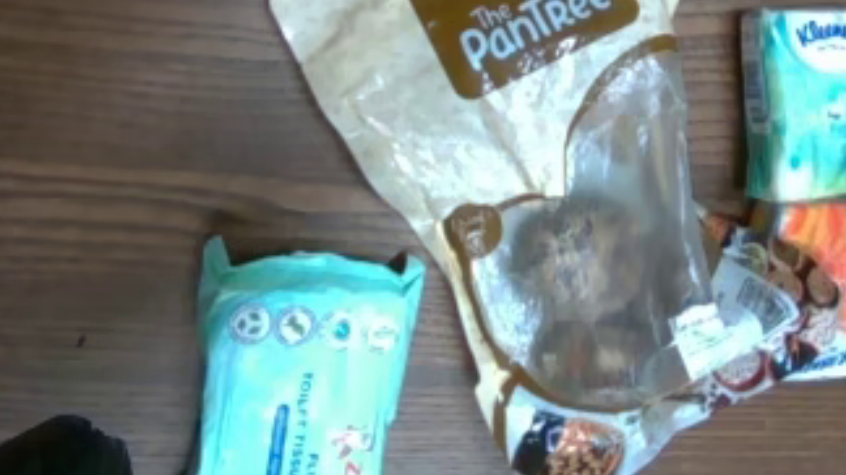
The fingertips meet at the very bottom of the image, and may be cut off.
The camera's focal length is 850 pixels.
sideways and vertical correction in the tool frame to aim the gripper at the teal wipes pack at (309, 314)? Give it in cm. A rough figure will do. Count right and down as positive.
(-7, 10)
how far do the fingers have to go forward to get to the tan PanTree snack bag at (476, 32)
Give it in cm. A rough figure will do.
21
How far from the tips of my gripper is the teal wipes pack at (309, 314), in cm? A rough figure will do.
21
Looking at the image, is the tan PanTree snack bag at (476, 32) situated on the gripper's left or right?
left
